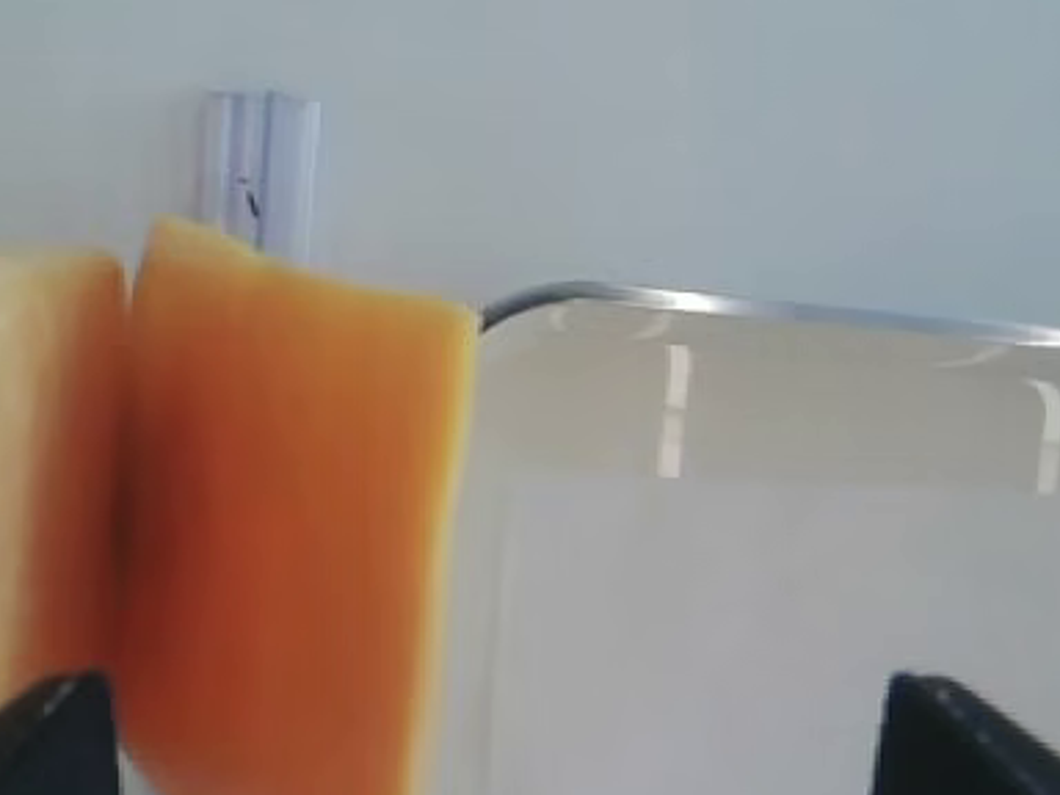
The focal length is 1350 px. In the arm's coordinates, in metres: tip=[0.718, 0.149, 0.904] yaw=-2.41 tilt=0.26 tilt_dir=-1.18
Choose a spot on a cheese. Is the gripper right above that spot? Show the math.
Cheese: at (293, 396)
Spot straight below the gripper: (471, 629)
Offset right in the picture ≈ -0.020 m
Offset up in the picture ≈ 0.024 m
Picture right, in the arm's axes = (cos(yaw), sin(yaw)) = (cos(-2.41), sin(-2.41)) = (-0.744, -0.668)
Picture up, in the arm's axes = (-sin(yaw), cos(yaw)) = (0.668, -0.744)
Move = offset right · picture right + offset up · picture up = -0.020 · (-0.744, -0.668) + 0.024 · (0.668, -0.744) = (0.031, -0.004) m
Goal = tip + move = (0.718, 0.149) + (0.031, -0.004) = (0.749, 0.145) m
Distance to move = √(0.031² + (-0.004)²) = 0.031 m
Lined up (within 0.02 m)? 0.031 ≥ 0.02, so no
